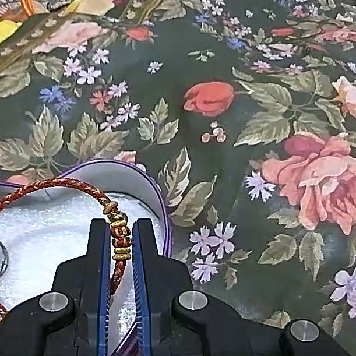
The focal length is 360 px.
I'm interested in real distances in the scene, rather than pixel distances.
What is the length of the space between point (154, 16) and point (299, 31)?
172 millimetres

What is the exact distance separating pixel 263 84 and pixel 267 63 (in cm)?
5.0

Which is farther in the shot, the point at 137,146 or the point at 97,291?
the point at 137,146

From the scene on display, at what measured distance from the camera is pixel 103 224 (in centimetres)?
11.1

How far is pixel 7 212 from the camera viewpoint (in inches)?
5.91

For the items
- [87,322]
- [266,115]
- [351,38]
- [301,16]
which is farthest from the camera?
[301,16]

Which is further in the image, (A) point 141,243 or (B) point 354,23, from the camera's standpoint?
(B) point 354,23

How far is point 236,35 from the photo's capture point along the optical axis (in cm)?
37.9

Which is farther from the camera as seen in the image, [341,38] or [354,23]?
[354,23]

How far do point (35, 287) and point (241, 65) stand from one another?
0.177 metres

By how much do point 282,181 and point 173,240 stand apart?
5.8 cm

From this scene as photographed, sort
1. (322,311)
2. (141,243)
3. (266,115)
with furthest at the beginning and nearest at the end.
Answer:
(266,115)
(322,311)
(141,243)

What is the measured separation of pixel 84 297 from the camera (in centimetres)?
8.1

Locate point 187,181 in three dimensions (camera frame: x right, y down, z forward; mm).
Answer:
(5, 1, 177)

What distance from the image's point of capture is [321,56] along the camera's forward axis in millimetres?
240

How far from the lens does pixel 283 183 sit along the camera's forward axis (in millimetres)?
164

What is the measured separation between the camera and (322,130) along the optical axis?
0.602ft

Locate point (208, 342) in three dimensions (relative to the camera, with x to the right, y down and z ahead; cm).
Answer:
(0.7, 3.3, 6.8)

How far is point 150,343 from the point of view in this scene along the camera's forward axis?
0.231 feet

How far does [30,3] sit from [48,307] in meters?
0.345

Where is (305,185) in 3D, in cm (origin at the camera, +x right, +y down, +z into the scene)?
(6.1, 0.4, 16.4)

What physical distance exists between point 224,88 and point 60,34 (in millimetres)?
146

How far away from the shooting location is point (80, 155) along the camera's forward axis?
0.195 m
